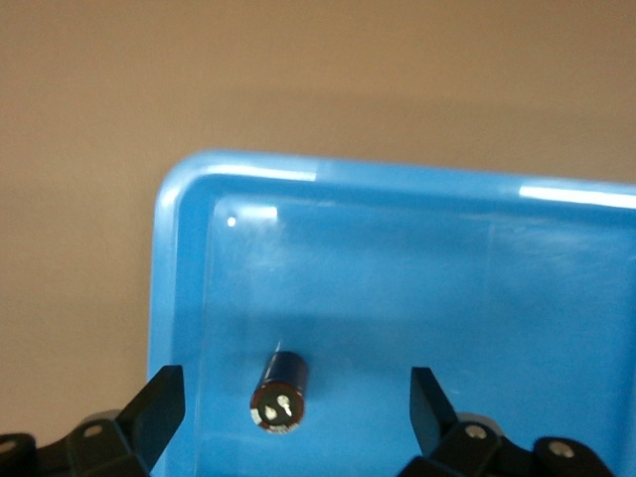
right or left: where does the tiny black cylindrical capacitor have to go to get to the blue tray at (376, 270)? right
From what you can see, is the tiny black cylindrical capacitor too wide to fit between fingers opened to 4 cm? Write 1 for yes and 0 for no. 0
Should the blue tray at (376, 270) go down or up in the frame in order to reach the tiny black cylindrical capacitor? down
